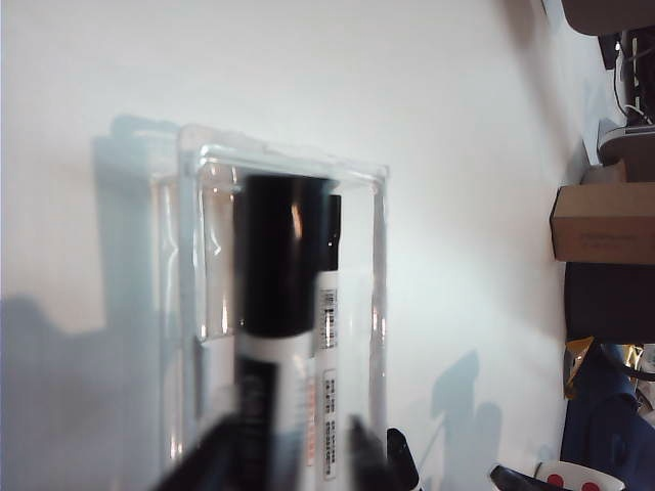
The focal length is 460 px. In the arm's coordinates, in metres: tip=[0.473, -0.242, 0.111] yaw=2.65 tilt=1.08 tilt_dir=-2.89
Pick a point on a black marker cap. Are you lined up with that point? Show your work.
Black marker cap: at (280, 209)
Going straight down, the gripper lands at: (115, 393)
Gap right in the image ≈ 0.041 m
Gap up in the image ≈ 0.059 m
Image right, in the arm's axes = (cos(yaw), sin(yaw)) = (cos(2.65), sin(2.65)) = (-0.882, 0.472)
Image up, in the arm's axes = (-sin(yaw), cos(yaw)) = (-0.472, -0.882)
Move = gap right × image right + gap up × image up = 0.041 × (-0.882, 0.472) + 0.059 × (-0.472, -0.882) = (-0.064, -0.033) m
New position = tip + move = (0.473, -0.242) + (-0.064, -0.033) = (0.409, -0.275) m
Length of the move = √((-0.064)² + (-0.033)²) = 0.072 m
Lined up (within 0.02 m)? 0.072 ≥ 0.02, so no
